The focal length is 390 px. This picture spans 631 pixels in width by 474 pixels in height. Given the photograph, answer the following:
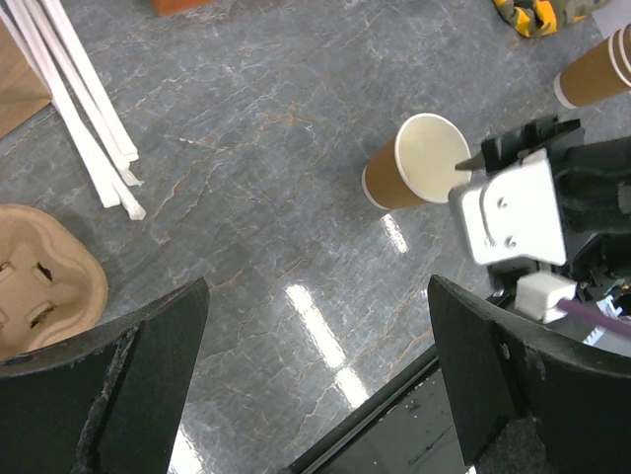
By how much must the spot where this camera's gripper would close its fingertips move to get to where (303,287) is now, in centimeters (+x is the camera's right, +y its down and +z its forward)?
(-1.7, 3.2, 24.5)

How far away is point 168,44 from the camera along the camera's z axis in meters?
0.377

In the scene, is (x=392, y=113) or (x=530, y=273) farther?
(x=392, y=113)

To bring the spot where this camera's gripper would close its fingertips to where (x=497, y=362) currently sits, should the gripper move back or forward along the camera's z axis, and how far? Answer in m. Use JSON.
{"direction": "back", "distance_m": 0.059}

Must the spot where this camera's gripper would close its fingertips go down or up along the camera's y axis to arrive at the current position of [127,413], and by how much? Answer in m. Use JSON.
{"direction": "down", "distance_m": 0.022}

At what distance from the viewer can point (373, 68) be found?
18.44 inches

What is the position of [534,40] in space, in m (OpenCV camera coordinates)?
(0.333, -0.308, 0.597)

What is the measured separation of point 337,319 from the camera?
0.404m

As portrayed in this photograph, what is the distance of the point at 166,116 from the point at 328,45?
0.207 m

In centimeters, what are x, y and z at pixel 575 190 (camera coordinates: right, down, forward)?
(15.1, -2.9, 22.8)

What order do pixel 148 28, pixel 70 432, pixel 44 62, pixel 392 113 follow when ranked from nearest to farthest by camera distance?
pixel 70 432
pixel 44 62
pixel 148 28
pixel 392 113

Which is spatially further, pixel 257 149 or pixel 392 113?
pixel 392 113

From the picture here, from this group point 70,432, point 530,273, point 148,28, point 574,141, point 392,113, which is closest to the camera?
point 70,432

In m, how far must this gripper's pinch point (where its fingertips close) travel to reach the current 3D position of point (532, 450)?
0.088

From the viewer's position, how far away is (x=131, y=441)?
9.0 cm

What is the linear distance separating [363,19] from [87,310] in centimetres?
43.8

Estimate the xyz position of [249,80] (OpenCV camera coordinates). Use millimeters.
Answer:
(-75, -166, 405)

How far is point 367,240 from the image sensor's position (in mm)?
431

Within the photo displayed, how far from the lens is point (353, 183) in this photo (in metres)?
0.434

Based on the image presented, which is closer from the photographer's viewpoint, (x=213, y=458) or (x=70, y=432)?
(x=70, y=432)

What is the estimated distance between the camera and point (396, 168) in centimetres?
35.2

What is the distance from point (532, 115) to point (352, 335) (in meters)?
0.432

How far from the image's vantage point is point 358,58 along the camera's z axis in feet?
1.517

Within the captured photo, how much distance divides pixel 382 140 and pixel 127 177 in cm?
27.7

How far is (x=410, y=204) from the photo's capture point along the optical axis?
1.296ft

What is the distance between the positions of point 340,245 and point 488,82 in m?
0.338

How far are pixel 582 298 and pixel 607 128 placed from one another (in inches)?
12.01
